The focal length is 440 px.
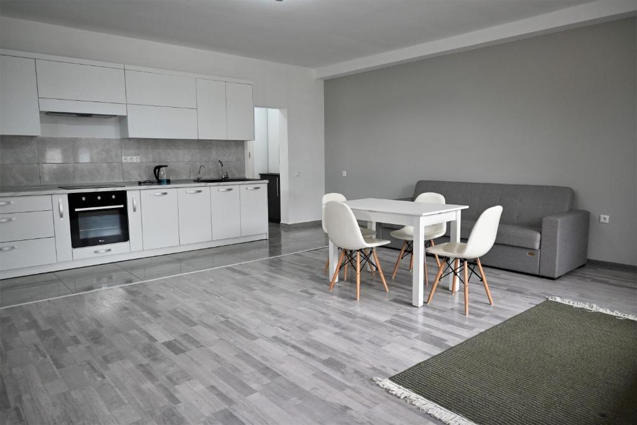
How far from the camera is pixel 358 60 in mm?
7000

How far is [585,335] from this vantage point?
3.09 m

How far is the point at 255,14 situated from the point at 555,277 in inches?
162

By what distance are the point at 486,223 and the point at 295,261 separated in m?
2.51

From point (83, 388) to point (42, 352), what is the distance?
2.26ft

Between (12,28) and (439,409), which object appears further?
(12,28)

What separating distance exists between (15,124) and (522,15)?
562 centimetres

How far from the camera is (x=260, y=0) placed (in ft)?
14.1

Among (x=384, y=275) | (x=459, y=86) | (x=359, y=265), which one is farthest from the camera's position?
(x=459, y=86)

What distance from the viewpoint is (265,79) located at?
7.17 meters

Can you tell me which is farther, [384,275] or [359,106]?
[359,106]

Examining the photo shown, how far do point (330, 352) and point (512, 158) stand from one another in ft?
12.9

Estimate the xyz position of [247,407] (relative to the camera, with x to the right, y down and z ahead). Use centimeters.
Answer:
(-36, 99, 222)

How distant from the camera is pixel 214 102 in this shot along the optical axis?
6.19 metres

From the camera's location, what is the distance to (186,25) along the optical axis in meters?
5.14

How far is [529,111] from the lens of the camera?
533 centimetres

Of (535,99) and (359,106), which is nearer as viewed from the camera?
(535,99)

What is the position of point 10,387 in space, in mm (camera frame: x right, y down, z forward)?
(-1703, 971, 2438)

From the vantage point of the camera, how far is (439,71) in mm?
6254

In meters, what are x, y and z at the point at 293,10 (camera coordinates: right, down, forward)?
(-0.26, -2.12, 4.62)

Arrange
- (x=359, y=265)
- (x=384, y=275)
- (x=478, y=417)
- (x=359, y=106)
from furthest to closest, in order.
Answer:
(x=359, y=106) → (x=384, y=275) → (x=359, y=265) → (x=478, y=417)

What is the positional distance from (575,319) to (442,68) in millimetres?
4028

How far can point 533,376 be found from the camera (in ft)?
8.30
